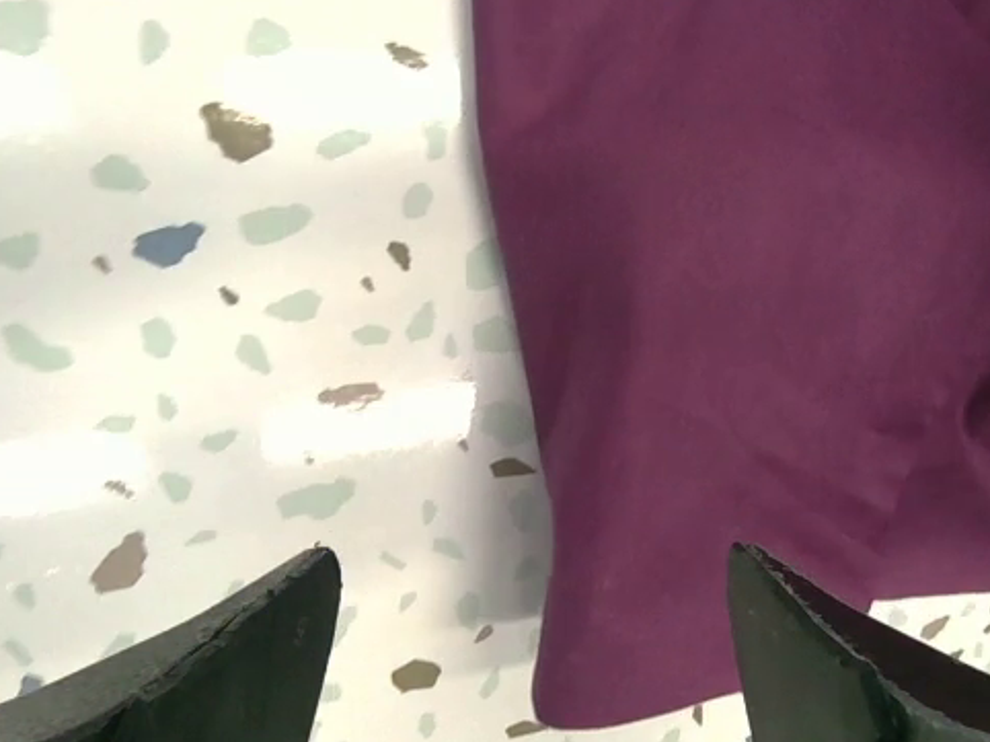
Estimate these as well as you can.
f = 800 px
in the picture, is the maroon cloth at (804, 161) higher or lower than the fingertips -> Higher
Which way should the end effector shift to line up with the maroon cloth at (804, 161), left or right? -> Right
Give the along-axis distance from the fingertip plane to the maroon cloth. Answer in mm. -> 166 mm
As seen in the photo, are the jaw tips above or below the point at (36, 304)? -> Below
